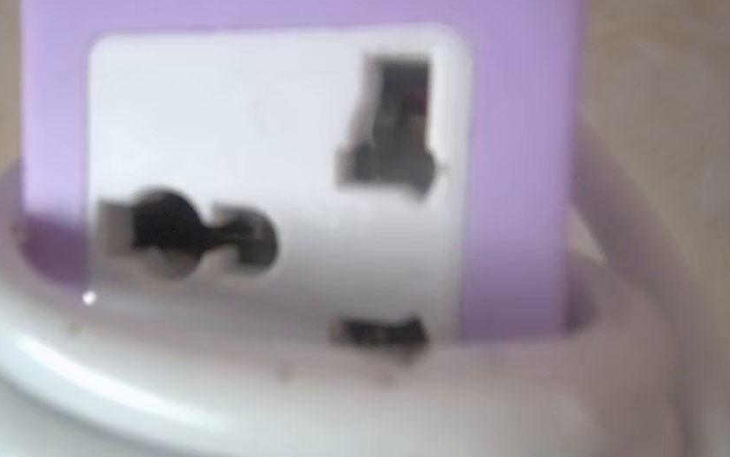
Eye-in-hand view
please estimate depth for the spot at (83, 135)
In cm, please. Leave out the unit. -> 5.5
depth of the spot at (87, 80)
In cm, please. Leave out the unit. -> 5.5
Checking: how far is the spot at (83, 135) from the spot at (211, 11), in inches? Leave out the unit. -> 0.7
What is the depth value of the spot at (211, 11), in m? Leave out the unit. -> 0.052
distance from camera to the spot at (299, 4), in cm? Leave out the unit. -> 5.1
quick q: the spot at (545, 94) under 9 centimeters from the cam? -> yes
